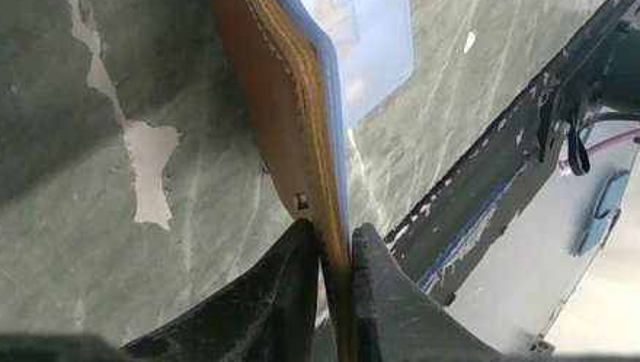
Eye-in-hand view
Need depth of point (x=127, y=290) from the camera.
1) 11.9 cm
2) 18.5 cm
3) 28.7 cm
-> 2
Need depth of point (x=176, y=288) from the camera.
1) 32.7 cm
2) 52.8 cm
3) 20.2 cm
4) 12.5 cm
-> 3
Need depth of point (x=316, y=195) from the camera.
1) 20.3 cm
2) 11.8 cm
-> 2
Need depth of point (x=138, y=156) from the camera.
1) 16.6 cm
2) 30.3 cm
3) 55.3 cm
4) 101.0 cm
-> 1
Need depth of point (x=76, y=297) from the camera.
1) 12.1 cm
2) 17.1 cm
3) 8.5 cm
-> 2
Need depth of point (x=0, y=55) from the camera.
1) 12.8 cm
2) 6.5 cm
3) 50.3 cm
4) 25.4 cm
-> 1
